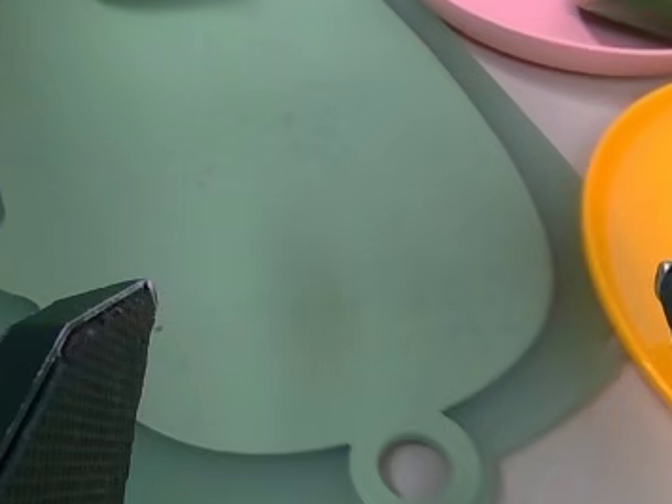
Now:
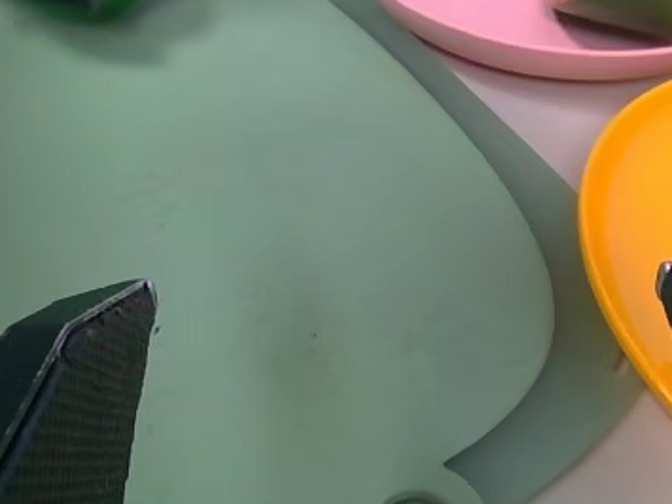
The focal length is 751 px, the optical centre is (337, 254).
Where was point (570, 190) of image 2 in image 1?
[577, 177]
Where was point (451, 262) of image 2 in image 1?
[462, 235]
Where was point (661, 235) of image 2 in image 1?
[659, 226]
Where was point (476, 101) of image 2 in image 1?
[496, 87]
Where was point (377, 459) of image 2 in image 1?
[383, 404]
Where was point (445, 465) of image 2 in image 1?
[443, 413]
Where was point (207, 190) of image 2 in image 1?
[241, 153]
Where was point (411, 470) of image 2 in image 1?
[413, 416]
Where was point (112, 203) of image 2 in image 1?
[154, 160]
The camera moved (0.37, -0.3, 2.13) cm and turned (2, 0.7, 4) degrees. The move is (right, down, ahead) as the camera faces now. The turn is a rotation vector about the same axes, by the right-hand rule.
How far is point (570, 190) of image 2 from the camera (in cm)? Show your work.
Same point in image 1: (577, 177)
Lens distortion: small
Without the rotation = (577, 177) rotated by (-2, -0.7, -4) degrees = (561, 188)
Shift in x = 561 − 570 = -9 px, too small to triangulate
Estimated depth ≈ 25.1 cm
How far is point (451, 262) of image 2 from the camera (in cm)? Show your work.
Same point in image 1: (462, 235)
Lens distortion: small
Without the rotation = (462, 235) rotated by (-2, -0.7, -4) degrees = (452, 253)
Shift in y = 253 − 262 = -9 px, too small to triangulate
Estimated depth ≈ 23.0 cm
